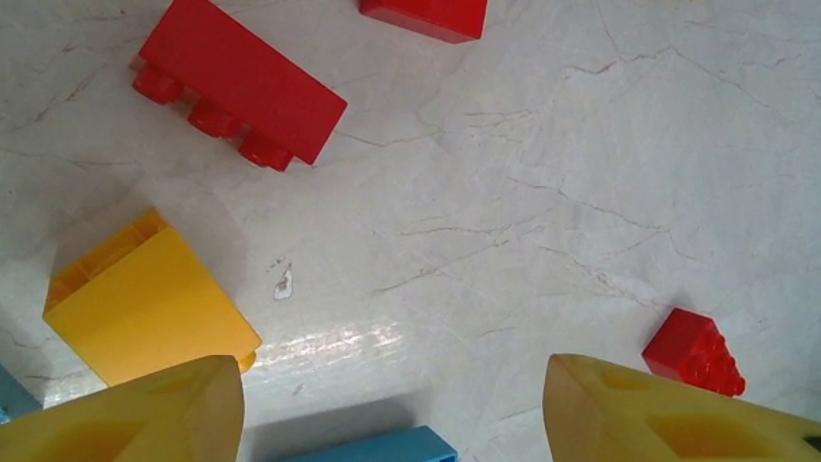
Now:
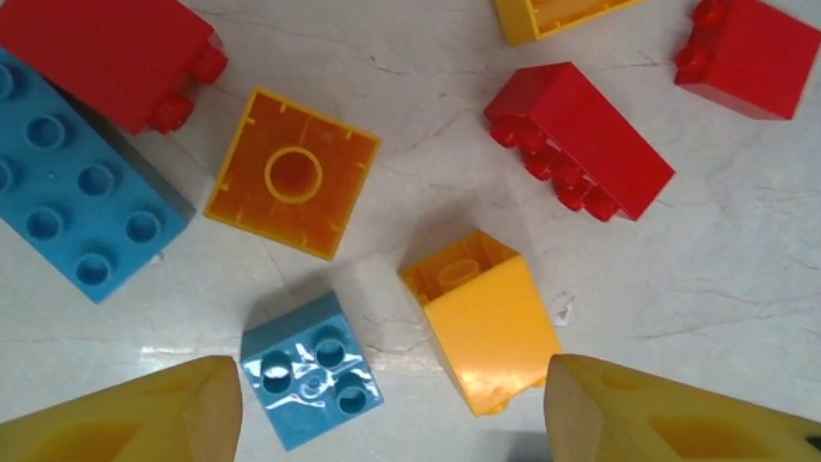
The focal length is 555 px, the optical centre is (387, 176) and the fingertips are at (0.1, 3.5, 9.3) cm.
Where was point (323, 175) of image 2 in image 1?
out of view
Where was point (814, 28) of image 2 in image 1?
out of view
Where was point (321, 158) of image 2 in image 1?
out of view
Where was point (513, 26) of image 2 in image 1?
out of view
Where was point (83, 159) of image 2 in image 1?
out of view
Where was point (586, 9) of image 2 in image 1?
out of view
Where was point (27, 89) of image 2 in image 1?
out of view
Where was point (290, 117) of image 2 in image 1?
out of view
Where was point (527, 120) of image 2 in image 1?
[151, 64]
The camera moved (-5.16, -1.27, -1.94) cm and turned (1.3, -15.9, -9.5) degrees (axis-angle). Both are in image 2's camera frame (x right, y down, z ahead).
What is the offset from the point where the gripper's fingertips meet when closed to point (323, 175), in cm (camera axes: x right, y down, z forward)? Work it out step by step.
Match in image 1: out of view, so can't triangulate
Estimated depth ≈ 13.2 cm
Right of the camera = (x − centre x) × depth ÷ focal length = (323 − 387) × 13.2 ÷ 555 = -1.5 cm
Down from the camera = (y − centre y) × depth ÷ focal length = (175 − 176) × 13.2 ÷ 555 = 0.0 cm
Offset = (right, down, depth) − fingertips = (-1.5, 0.0, 13.2) − (0.1, 3.5, 9.3) = (-1.6, -3.5, 3.9) cm
Between the fingers? no
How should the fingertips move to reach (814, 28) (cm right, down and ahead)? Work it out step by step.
Match in image 1: out of view, so can't triangulate
Estimated depth ≈ 18.3 cm
Right of the camera ≈ 14.3 cm
Down from the camera ≈ -4.9 cm
Offset = (right, down, depth) − fingertips = (14.3, -4.9, 18.3) − (0.1, 3.5, 9.3) = (14.2, -8.4, 9.0) cm
Between the fingers? no
